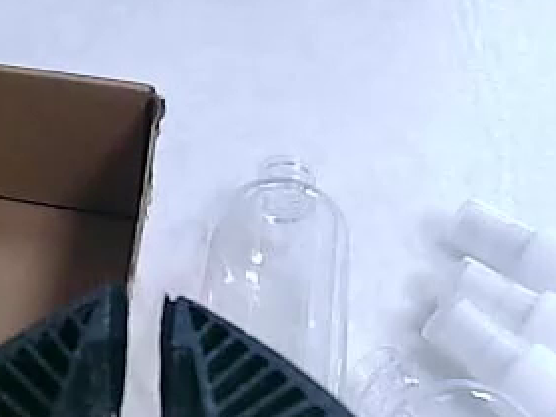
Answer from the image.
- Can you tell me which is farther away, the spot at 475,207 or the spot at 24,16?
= spot at 24,16
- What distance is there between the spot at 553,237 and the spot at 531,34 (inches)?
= 6.3
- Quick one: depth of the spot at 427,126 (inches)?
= 13.9
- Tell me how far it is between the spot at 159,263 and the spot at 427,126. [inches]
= 5.1
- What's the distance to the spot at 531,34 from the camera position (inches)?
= 16.3
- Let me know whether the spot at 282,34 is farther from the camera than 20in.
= Nope
